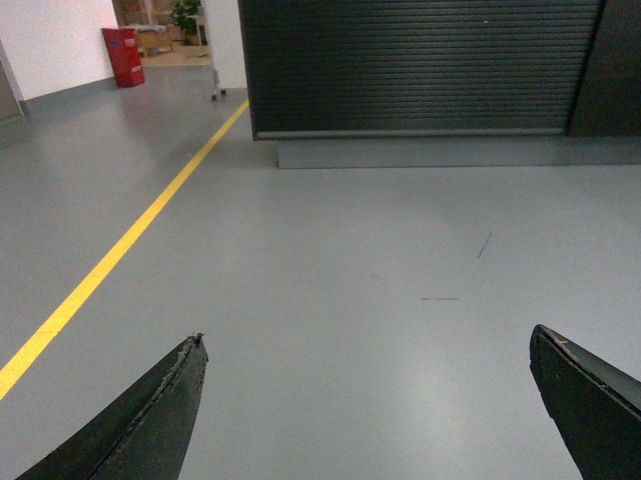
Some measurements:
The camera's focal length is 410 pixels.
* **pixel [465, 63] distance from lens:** 61.2 in
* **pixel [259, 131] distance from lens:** 66.7 in
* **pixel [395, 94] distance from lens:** 63.5 in
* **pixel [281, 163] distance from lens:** 71.5 in
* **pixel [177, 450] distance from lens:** 3.4 in
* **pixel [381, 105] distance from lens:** 64.4 in
